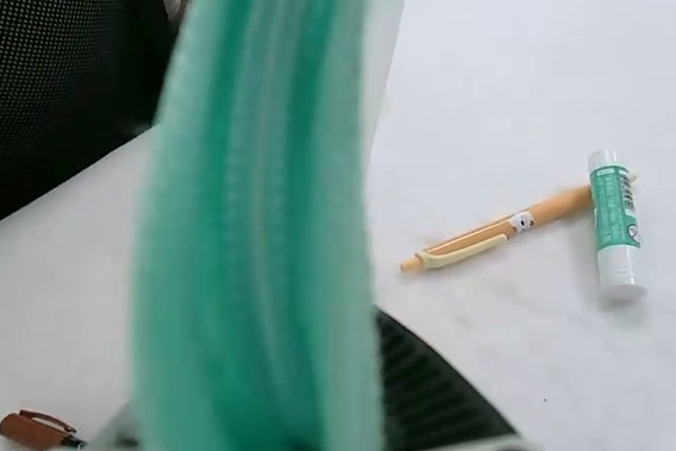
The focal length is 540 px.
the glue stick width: 0.020 meters
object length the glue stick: 0.083 meters
